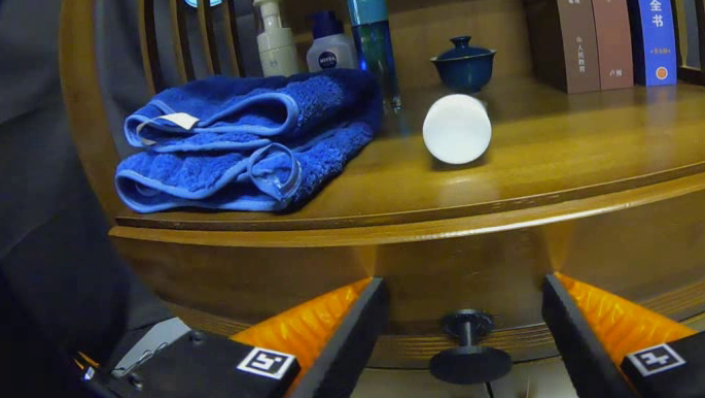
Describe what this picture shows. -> A gripper with orange fingers faces a wooden surface holding folded blue towels, a round white object, a dark lidded cup, some bottles and a few books.
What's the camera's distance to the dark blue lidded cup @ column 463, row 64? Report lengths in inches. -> around 11.7 inches
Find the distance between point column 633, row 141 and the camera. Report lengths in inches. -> around 5.2 inches
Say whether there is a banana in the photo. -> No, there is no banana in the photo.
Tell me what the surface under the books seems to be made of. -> Varnished wood
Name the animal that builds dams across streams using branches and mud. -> The beaver
